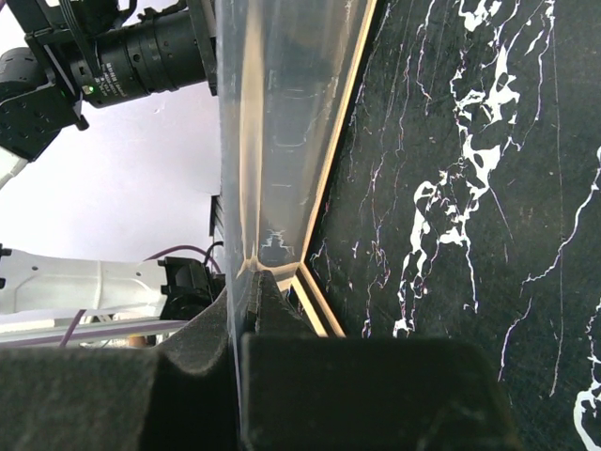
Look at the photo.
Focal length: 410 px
Can you tell if the surface at 87,199 is closer to the camera than the surface at 593,122? Write 1 for yes and 0 for no.
0
Is the surface at 267,285 or the surface at 204,87 the nearer one?
The surface at 267,285
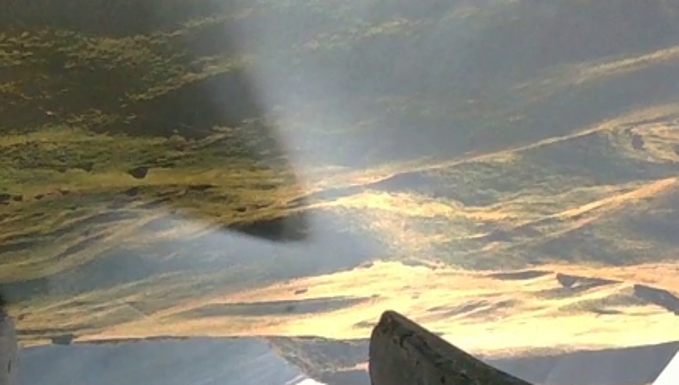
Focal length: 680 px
Is the surface at 63,150 or the surface at 319,329 the nearer one?
The surface at 63,150
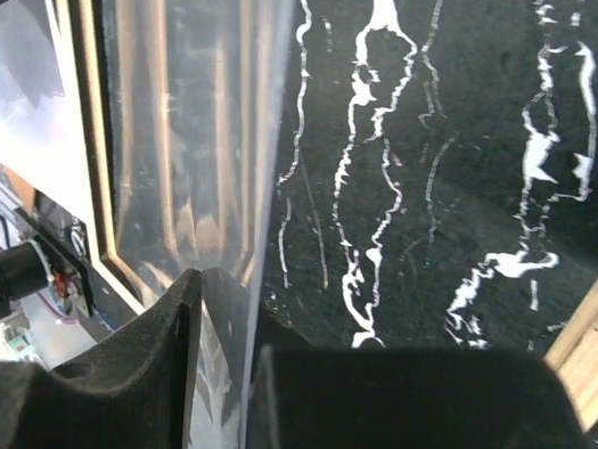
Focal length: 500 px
Is the surface at 40,406 or the surface at 556,23 the nearer one?
The surface at 40,406
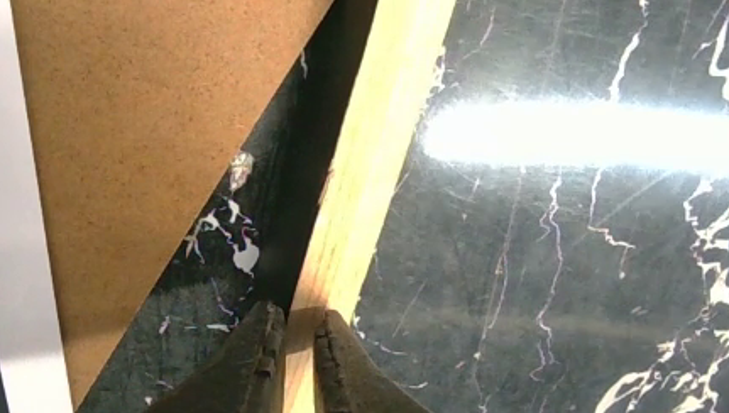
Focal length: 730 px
Is the surface at 290,156 or the surface at 112,153 the nearer one?
The surface at 112,153
